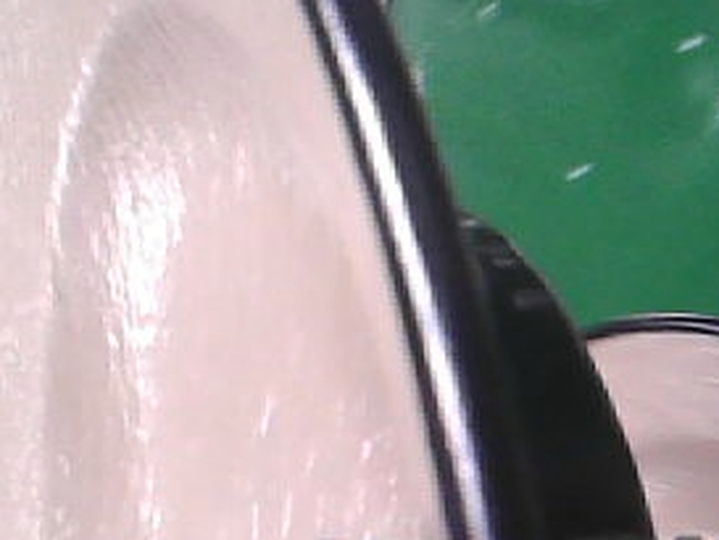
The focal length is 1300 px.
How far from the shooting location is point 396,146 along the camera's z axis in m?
0.11

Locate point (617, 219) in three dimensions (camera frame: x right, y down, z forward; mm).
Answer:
(139, -27, 693)

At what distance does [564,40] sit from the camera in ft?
2.65

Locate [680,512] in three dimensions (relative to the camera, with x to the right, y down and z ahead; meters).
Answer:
(0.072, 0.055, 0.286)

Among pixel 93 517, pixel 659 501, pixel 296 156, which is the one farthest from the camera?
pixel 659 501

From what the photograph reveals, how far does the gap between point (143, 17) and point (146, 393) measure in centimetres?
7.1

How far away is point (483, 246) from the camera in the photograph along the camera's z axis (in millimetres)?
128

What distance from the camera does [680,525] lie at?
0.934 feet

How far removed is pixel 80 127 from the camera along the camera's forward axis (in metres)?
0.22

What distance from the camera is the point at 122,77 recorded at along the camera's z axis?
0.656ft

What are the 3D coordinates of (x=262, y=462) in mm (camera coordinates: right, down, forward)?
(-14, 28, 192)

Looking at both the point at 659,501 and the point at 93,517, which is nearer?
the point at 93,517

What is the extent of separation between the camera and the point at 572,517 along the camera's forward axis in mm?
115

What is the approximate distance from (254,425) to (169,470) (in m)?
0.03

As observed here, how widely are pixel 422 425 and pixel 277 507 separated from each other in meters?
0.09

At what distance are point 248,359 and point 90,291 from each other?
49 millimetres

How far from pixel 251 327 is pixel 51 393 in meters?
0.07

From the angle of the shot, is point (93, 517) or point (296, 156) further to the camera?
point (93, 517)

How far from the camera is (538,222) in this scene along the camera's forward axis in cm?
76.1

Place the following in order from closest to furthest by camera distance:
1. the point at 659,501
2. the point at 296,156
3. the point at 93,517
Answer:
the point at 296,156
the point at 93,517
the point at 659,501

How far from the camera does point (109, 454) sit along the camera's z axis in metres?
0.23
